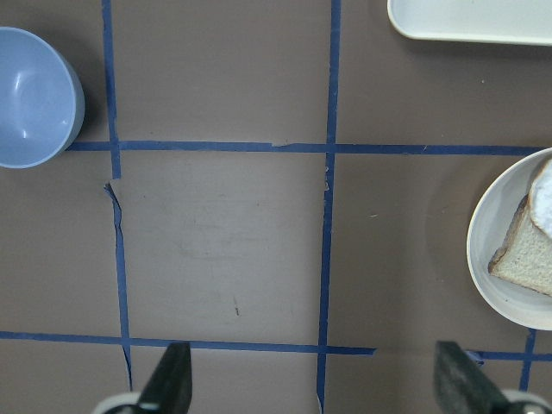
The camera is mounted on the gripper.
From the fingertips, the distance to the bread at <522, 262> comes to 36.7 cm.
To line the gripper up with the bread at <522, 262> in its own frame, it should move 24.8 cm right and 3.1 cm down.
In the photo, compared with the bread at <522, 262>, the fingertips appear lower.
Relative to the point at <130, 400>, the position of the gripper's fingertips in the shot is higher.
